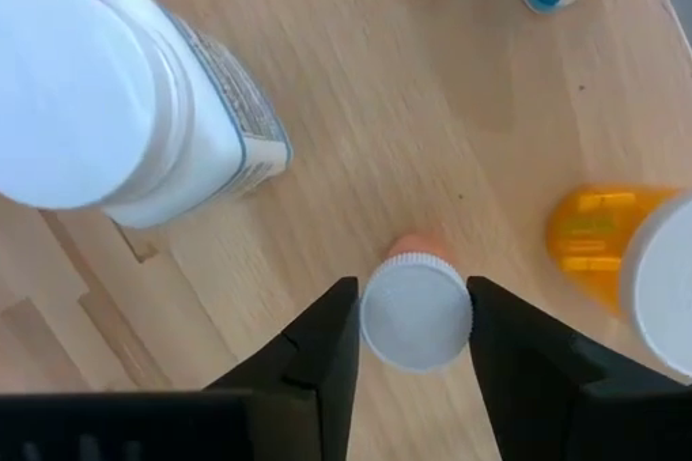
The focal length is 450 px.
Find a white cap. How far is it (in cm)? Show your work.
Location: (416, 303)
Edge pixels: (415, 253), (415, 371)
Size in pixels = 371 − 253 = 118 px
Actual size ≈ 2.6 cm
Depth = focal length × actual size ÷ size in pixels = 450 × 2.6 ÷ 118 = 9.9 cm
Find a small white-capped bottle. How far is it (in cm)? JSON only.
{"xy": [114, 118], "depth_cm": 8.2}
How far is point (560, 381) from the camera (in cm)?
6.3
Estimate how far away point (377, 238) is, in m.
0.170
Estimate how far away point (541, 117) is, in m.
0.162
